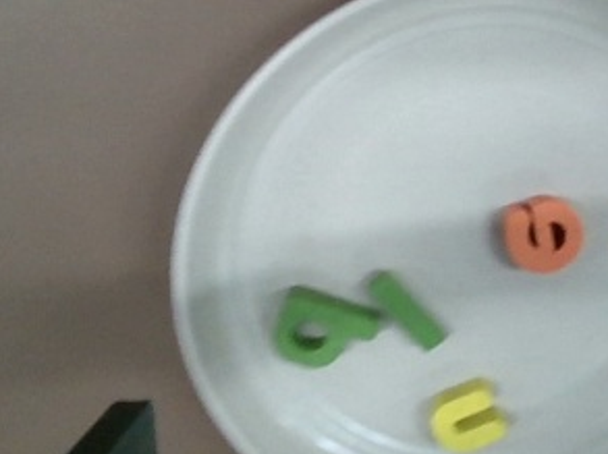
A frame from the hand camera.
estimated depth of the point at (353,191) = 263 millimeters
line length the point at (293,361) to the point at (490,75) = 115 millimeters
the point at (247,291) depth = 271 millimeters
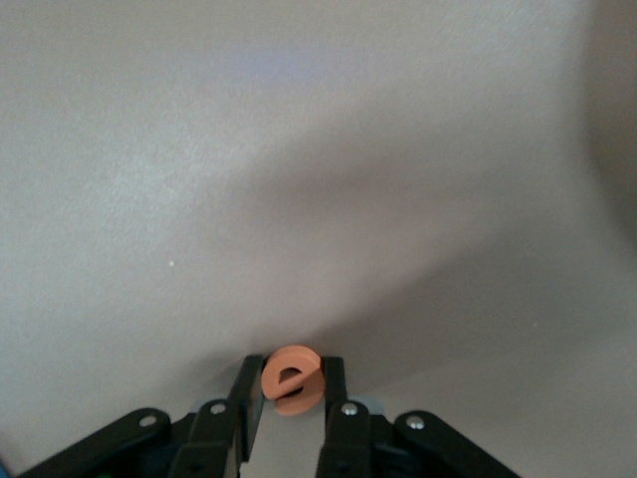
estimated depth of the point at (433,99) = 142 millimeters
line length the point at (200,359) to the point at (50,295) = 65 millimeters
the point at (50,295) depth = 152 millimeters
